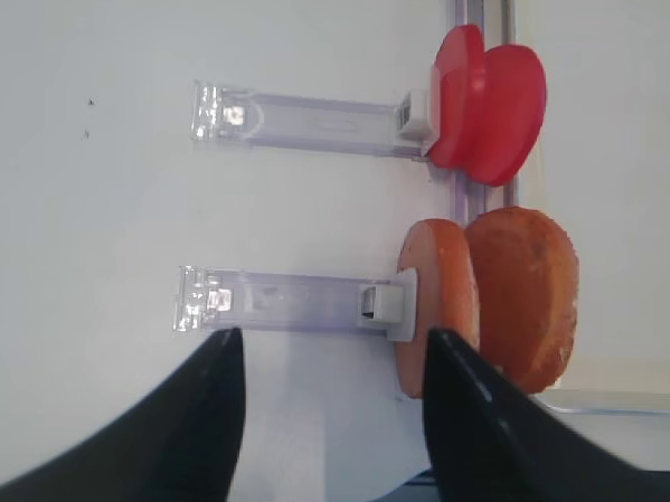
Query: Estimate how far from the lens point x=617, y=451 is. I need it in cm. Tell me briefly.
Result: Close to 34.2 centimeters.
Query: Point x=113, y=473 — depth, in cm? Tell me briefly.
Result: 6.7 centimeters, roughly.
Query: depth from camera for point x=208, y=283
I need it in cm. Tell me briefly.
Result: Approximately 32.1 centimeters.
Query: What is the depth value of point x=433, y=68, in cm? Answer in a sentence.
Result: Point x=433, y=68 sits about 31.0 centimeters away.
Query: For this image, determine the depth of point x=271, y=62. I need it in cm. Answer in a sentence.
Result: Its depth is about 34.7 centimeters.
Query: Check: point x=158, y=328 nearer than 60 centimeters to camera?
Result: Yes.
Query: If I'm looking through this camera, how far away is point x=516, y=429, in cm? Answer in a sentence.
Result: It's about 7.9 centimeters away.
